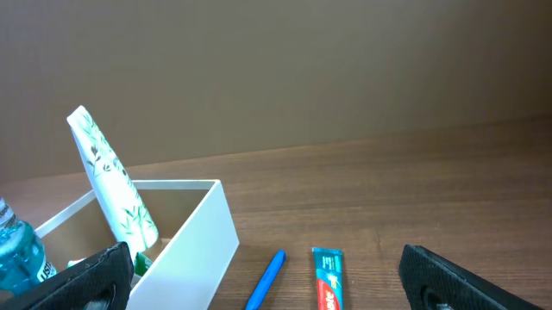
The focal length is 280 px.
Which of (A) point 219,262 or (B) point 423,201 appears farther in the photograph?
(B) point 423,201

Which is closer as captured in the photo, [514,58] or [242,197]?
[242,197]

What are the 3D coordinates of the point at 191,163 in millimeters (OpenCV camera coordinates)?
(-190, 22, 653)

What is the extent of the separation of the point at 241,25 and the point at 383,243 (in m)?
0.448

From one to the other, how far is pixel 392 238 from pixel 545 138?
0.382 metres

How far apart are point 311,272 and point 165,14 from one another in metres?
0.524

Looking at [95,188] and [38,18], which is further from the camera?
[38,18]

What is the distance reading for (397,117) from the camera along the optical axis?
0.586 m

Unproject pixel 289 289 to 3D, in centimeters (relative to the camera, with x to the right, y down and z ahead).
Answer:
(1.7, 14.7, 30.1)

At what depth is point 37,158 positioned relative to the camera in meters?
0.729

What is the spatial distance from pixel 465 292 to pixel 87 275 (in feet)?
0.306

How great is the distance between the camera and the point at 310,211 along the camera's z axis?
417 millimetres

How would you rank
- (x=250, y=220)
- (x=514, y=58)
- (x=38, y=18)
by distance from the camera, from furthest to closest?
(x=38, y=18) > (x=514, y=58) > (x=250, y=220)

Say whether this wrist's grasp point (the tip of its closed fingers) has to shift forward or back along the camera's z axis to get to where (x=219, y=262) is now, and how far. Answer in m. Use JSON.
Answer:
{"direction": "forward", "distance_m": 0.234}

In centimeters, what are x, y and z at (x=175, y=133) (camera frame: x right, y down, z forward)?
(-22.9, -4.7, 65.4)

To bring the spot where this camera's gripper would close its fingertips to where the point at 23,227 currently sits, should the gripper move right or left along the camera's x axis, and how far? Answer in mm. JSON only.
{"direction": "left", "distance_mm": 225}

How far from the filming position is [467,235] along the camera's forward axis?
325 mm

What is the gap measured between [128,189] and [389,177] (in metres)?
0.389

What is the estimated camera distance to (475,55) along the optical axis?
1.696ft

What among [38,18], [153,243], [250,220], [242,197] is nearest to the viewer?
[153,243]

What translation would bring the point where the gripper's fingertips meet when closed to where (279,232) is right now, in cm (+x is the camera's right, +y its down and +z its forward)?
(0.9, 7.4, 29.2)

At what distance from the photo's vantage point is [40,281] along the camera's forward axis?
24.7 cm

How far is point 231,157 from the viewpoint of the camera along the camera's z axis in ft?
2.112

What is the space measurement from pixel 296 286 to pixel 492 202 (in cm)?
28.3

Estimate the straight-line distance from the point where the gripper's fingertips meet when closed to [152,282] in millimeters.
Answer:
172

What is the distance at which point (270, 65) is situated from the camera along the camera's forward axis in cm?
56.0

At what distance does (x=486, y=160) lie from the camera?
45.7 cm
